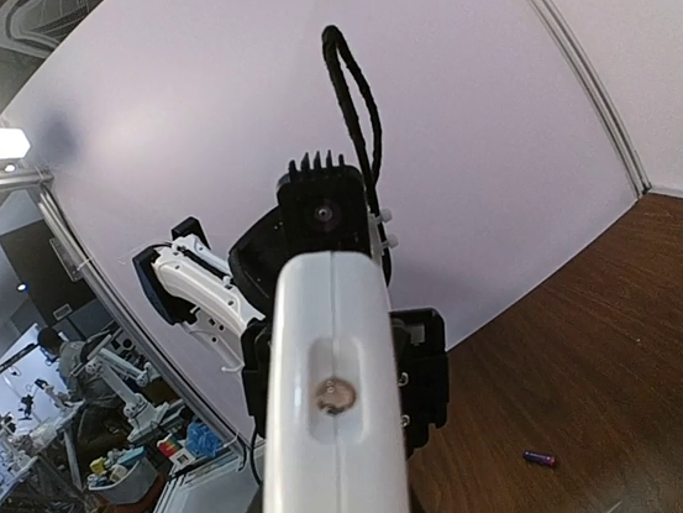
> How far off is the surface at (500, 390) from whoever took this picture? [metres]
About 0.549 m.
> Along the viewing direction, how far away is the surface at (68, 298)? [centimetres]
About 77.3 cm.
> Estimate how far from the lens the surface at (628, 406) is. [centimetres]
About 37.3 cm.
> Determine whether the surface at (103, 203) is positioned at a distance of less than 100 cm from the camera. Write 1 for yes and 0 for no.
1
